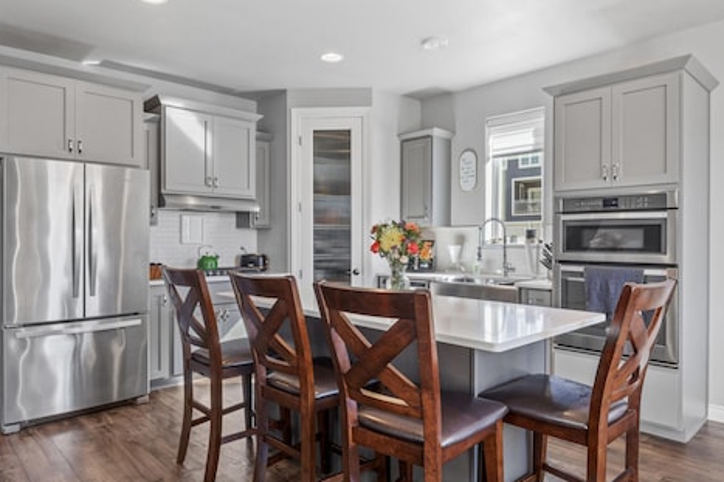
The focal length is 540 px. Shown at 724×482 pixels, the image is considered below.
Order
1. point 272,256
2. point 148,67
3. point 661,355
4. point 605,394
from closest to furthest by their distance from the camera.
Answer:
1. point 605,394
2. point 661,355
3. point 148,67
4. point 272,256

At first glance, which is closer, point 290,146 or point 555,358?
point 555,358

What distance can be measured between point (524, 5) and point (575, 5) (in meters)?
0.31

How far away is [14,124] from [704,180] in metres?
4.58

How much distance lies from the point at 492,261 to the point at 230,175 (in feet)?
8.33

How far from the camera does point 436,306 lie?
2580 millimetres

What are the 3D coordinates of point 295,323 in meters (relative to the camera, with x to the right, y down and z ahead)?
(-0.25, 0.31, 2.02)

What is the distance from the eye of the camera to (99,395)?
3747 mm

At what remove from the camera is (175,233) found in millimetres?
4987

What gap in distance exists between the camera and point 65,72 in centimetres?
421

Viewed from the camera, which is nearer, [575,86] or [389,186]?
[575,86]

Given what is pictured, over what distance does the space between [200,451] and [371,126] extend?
3.27 metres

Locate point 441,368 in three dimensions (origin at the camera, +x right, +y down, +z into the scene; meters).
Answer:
(0.31, 0.50, 2.13)

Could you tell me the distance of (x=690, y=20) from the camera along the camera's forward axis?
11.6ft

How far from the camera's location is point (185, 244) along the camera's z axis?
5.05 metres

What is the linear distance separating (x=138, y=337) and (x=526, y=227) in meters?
3.28

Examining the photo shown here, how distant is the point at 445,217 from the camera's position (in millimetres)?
5299

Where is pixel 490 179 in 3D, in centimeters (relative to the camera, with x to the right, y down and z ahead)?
(120, -58, 502)

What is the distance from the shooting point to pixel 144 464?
288 cm

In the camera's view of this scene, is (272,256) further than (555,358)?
Yes

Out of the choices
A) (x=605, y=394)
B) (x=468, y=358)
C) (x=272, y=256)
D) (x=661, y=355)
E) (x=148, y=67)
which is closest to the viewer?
(x=605, y=394)

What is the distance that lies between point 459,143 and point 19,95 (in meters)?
3.65

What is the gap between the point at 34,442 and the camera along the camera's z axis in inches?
127
